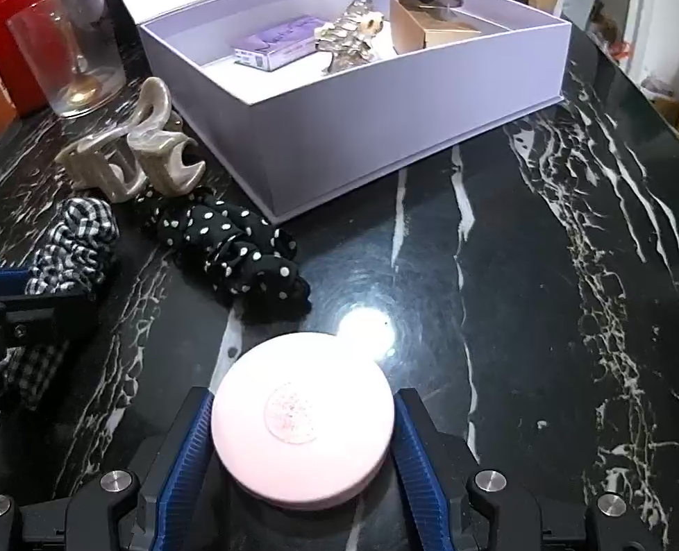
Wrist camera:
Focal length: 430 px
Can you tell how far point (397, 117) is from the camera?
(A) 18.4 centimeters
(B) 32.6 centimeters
A
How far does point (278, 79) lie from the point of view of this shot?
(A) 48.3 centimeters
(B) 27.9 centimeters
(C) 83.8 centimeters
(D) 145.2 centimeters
B
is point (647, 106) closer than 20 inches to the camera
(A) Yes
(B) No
A
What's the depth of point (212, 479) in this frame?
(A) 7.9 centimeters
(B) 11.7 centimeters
B
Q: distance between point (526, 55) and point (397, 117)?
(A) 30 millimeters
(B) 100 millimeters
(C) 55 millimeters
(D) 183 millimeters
B
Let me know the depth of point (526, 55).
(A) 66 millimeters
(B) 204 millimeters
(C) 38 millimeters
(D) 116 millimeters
B
